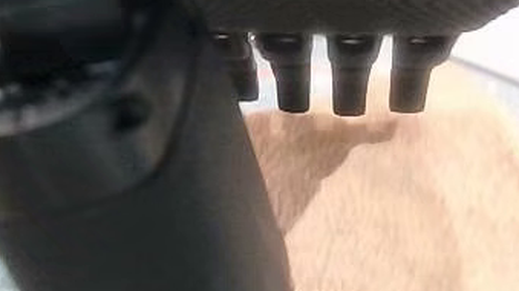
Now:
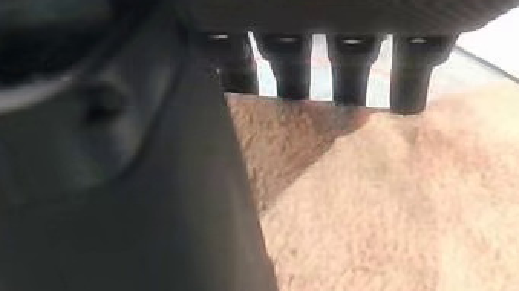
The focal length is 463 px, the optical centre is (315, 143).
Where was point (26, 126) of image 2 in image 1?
on the gripper
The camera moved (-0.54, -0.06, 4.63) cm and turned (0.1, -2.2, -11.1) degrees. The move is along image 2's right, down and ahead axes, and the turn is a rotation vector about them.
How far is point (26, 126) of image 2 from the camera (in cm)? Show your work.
Match in image 1: it moves with the camera, so can't triangulate
Depth ≈ 4.6 cm
